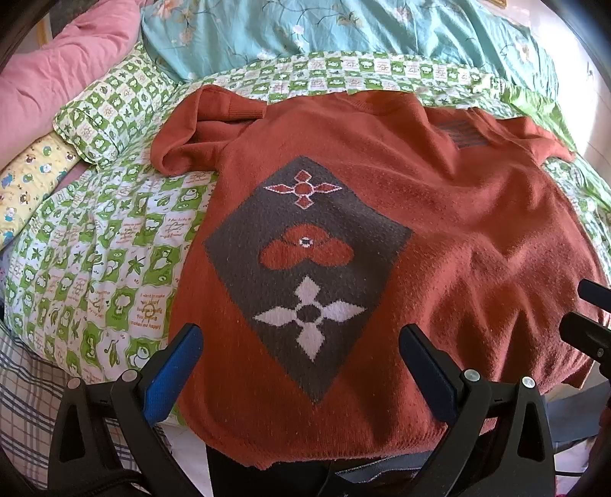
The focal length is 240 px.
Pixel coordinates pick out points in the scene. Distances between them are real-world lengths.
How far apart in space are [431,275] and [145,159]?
0.465 metres

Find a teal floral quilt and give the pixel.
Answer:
(343, 34)

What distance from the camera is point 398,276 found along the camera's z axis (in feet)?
0.513

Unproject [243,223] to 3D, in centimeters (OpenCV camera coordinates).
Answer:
(-5.2, -3.0, 20.9)

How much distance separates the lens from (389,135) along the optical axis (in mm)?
282

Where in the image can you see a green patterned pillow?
(111, 111)

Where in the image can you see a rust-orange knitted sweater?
[438, 213]

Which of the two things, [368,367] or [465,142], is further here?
[465,142]

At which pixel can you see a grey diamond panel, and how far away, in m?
(305, 260), 0.181 m

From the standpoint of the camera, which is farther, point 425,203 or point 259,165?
point 259,165

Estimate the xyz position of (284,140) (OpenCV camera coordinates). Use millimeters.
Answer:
(-22, -153, 282)

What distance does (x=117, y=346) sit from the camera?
0.153 meters

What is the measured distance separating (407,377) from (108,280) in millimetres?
290

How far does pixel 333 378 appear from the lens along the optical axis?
0.133 metres

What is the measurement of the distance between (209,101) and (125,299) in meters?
0.334

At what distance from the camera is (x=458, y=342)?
13.2cm

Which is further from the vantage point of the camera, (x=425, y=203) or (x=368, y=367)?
(x=425, y=203)

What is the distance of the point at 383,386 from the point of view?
12.4cm

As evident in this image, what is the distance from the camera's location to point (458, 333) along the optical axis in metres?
0.134

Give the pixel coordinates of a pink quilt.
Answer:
(57, 72)

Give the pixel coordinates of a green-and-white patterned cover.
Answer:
[95, 267]

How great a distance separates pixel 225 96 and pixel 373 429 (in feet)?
1.526

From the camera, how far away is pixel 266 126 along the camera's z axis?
30.8cm
